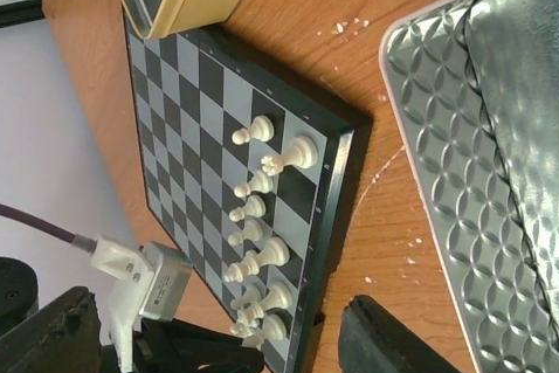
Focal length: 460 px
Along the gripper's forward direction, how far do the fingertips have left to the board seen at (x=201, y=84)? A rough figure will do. About 0.25 meters.
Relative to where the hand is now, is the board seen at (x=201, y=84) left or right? It's left for the board seen at (x=201, y=84).
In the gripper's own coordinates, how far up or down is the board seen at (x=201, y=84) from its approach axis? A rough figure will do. The gripper should go 0.04 meters down.
